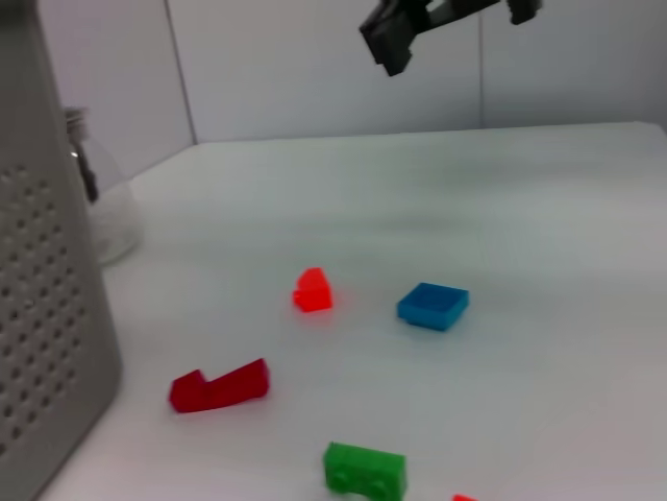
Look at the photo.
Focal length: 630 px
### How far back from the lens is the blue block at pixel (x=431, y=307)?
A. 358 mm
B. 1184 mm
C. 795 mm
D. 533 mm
A

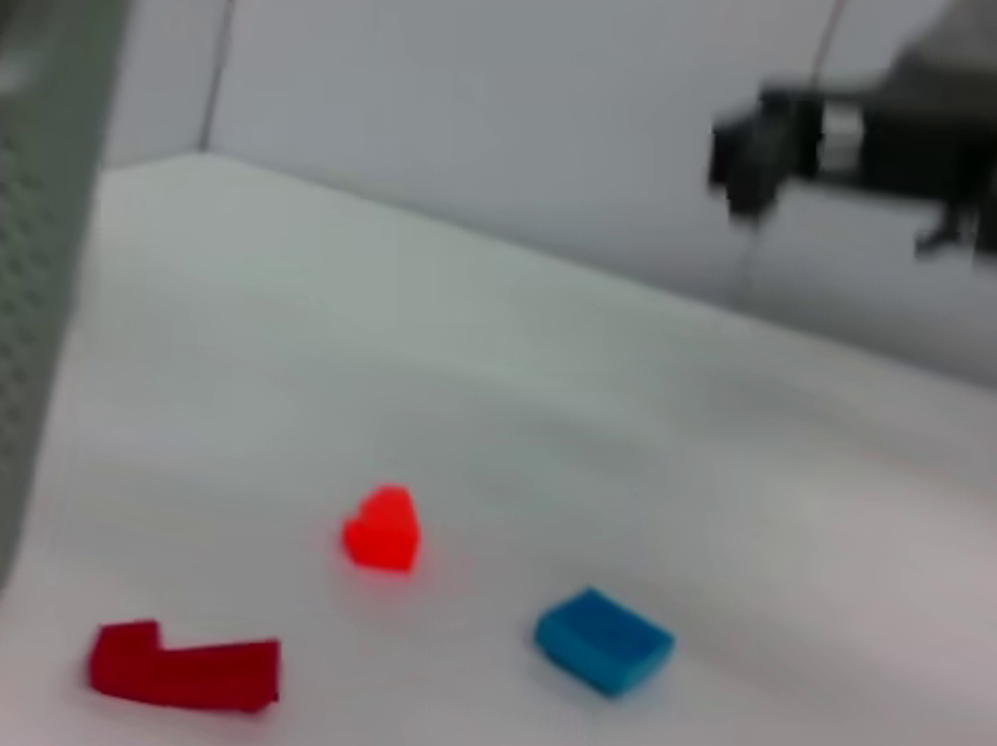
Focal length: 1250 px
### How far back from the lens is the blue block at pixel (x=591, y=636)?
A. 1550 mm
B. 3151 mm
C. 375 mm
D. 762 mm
C

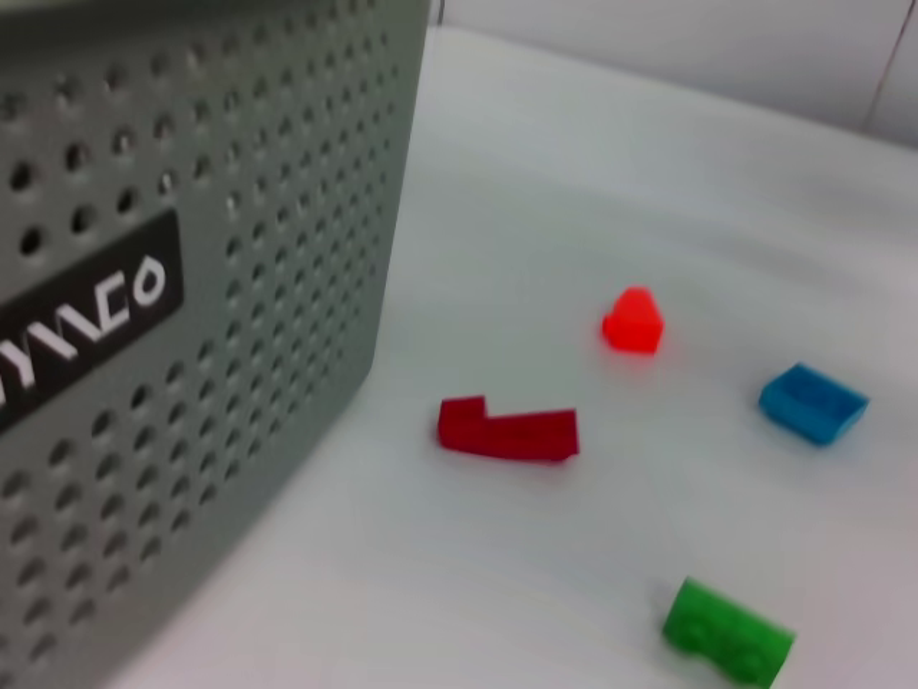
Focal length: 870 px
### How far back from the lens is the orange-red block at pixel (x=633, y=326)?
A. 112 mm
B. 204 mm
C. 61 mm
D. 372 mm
D

